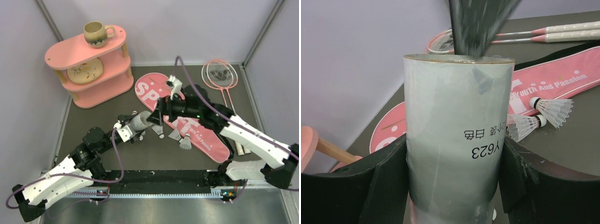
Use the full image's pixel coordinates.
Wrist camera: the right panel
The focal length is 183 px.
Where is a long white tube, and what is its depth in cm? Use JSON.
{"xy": [453, 130], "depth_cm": 8.2}
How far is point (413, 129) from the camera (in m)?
0.093
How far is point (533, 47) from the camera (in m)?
0.562
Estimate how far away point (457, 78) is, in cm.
7.3
